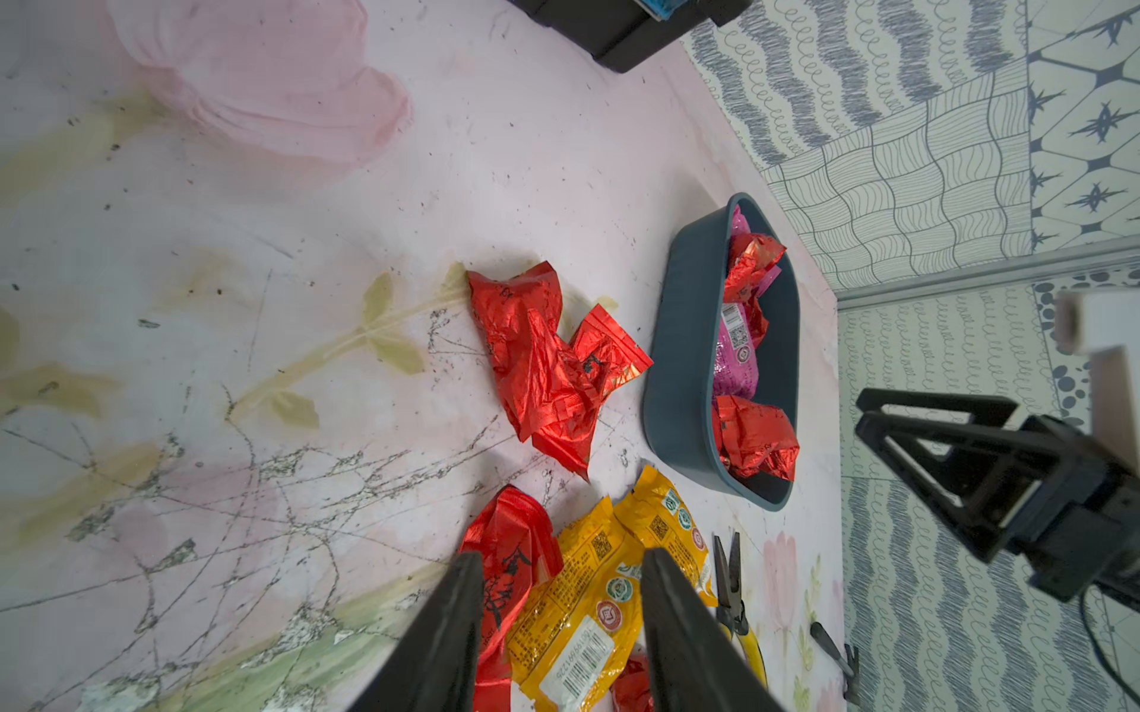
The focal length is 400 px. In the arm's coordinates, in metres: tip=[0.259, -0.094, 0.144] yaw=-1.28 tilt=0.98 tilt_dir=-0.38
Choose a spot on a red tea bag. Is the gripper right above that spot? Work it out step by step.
Red tea bag: at (508, 535)
Where the gripper would land: (379, 514)
Error right in the picture ~ 0.058 m
Error up in the picture ~ -0.013 m
Picture right, in the arm's axes = (cos(yaw), sin(yaw)) = (cos(-1.28), sin(-1.28)) = (0.287, -0.958)
Picture up, in the arm's axes = (-sin(yaw), cos(yaw)) = (0.958, 0.287)
Move = error right * picture right + error up * picture up = 0.058 * (0.287, -0.958) + (-0.013) * (0.958, 0.287) = (0.004, -0.059) m
Target = tip + move = (0.259, -0.094) + (0.004, -0.059) = (0.263, -0.153) m
Length of the move = sqrt(0.004**2 + (-0.059)**2) = 0.059 m
Lined up (within 0.02 m)? 0.059 >= 0.02, so no
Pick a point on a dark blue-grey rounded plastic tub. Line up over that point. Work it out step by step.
Dark blue-grey rounded plastic tub: at (678, 379)
Where the gripper would land: (379, 514)
Error right in the picture ~ 0.194 m
Error up in the picture ~ 0.074 m
Picture right, in the arm's axes = (cos(yaw), sin(yaw)) = (cos(-1.28), sin(-1.28)) = (0.287, -0.958)
Picture up, in the arm's axes = (-sin(yaw), cos(yaw)) = (0.958, 0.287)
Move = error right * picture right + error up * picture up = 0.194 * (0.287, -0.958) + 0.074 * (0.958, 0.287) = (0.127, -0.165) m
Target = tip + move = (0.259, -0.094) + (0.127, -0.165) = (0.386, -0.259) m
Length of the move = sqrt(0.127**2 + (-0.165)**2) = 0.208 m
Lined up already (within 0.02 m)? 0.208 >= 0.02, so no
